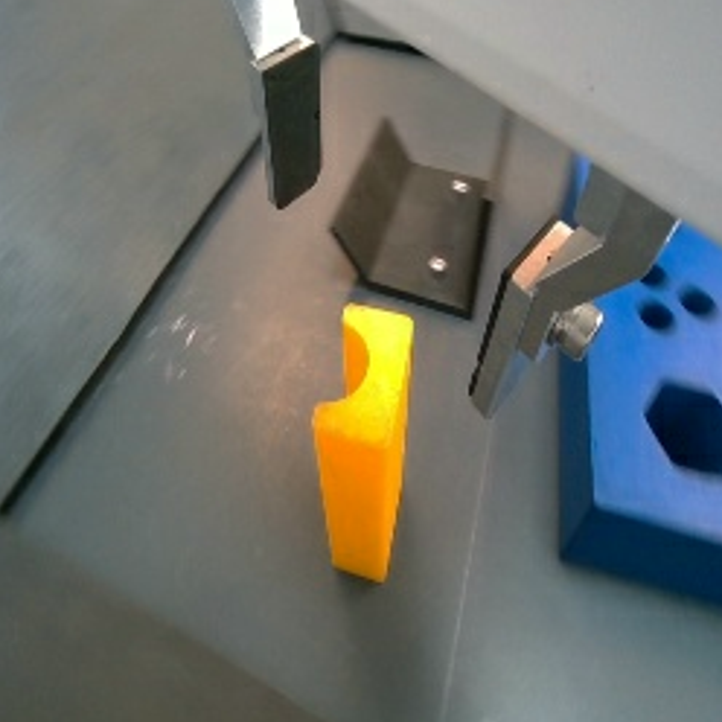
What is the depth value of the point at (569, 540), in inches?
Looks like 8.9 inches.
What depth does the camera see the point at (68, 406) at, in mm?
About 279 millimeters.
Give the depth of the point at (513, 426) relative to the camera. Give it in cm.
About 27.7 centimeters.
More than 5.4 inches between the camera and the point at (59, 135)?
yes
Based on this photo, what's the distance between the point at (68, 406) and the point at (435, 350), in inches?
approx 9.3 inches
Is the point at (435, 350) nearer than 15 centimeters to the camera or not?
no
